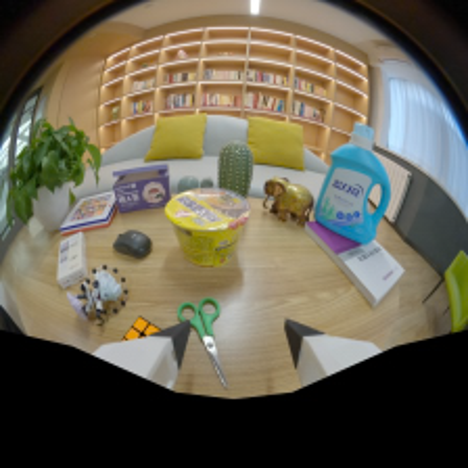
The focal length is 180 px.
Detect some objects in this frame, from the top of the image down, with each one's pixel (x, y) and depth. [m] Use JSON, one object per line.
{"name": "yellow pillow", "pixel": [174, 136], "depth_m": 1.050}
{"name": "yellow pillow", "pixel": [272, 143], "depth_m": 1.010}
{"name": "blue detergent bottle", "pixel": [354, 170], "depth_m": 0.306}
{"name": "green cactus", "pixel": [235, 172], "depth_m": 0.389}
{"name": "green cactus", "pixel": [189, 182], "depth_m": 0.450}
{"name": "purple box", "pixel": [147, 186], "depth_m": 0.437}
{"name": "golden elephant figurine", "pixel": [295, 201], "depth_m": 0.409}
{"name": "book", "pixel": [97, 209], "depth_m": 0.418}
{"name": "yellow instant noodle bowl", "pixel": [207, 222], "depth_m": 0.262}
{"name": "black computer mouse", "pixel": [132, 243], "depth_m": 0.314}
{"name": "book", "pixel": [368, 266], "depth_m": 0.313}
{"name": "green scissors", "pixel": [201, 322], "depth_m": 0.234}

